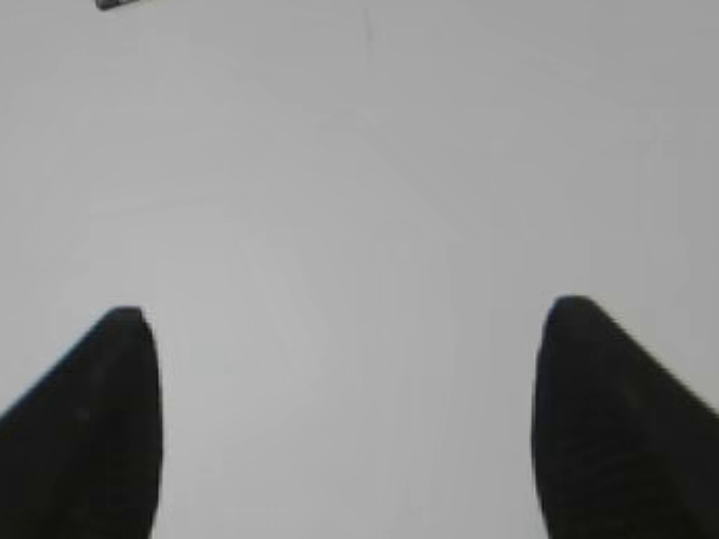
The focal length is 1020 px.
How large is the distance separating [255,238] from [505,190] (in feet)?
0.311

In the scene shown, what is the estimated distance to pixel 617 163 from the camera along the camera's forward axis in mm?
383

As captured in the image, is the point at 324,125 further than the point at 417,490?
Yes

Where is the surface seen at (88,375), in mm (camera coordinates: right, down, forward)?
(-26, 10, 100)

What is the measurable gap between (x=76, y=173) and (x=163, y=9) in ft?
0.275

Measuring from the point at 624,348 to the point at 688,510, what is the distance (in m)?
0.028

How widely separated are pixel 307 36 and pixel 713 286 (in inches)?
7.32

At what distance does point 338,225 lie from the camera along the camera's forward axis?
37.8 cm

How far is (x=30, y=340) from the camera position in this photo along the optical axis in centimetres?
36.7

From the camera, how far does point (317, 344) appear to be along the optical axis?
0.360 meters

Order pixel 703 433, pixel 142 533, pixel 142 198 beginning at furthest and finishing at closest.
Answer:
pixel 142 198 > pixel 142 533 > pixel 703 433

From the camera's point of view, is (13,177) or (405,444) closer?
(405,444)

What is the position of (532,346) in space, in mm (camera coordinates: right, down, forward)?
(59, 26, 355)

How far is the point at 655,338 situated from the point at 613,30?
132mm

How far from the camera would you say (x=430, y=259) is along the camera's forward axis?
1.216 ft

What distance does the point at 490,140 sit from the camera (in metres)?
0.390

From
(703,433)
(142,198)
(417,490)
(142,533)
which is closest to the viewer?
(703,433)

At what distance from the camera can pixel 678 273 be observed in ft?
1.192

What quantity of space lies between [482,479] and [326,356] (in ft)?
0.217

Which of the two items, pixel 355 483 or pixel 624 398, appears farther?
pixel 355 483

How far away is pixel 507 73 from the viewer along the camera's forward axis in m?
0.402

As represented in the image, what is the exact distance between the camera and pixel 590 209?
0.375 metres

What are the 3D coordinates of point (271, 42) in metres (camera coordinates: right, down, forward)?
(-0.036, -0.094, 0.415)
